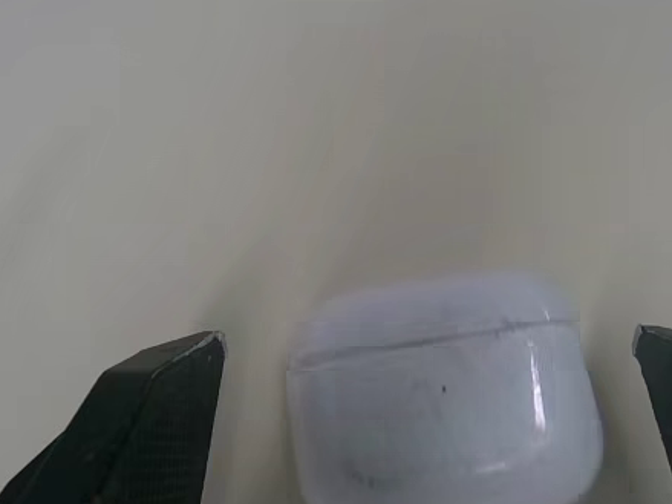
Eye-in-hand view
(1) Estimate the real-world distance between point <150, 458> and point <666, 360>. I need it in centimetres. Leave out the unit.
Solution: 7.3
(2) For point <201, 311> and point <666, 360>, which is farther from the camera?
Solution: point <201, 311>
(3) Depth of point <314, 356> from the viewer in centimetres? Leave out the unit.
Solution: 9.8
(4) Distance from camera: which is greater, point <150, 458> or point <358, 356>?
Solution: point <358, 356>
